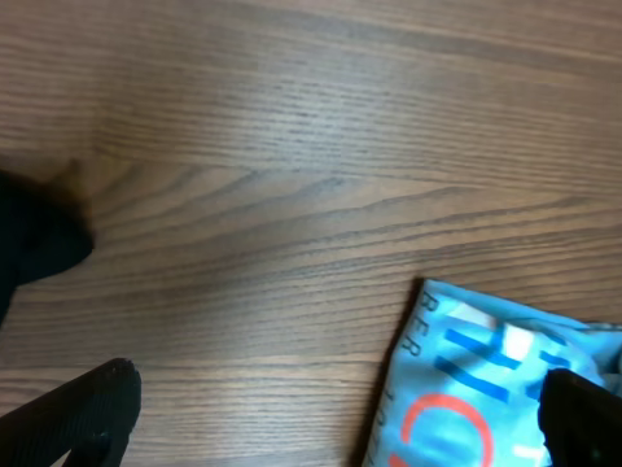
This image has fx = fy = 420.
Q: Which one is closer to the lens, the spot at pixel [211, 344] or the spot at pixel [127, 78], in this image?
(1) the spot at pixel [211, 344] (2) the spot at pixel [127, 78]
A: 2
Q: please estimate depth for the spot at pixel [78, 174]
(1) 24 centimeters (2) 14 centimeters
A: 1
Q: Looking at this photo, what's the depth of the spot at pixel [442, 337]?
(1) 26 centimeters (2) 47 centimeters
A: 1
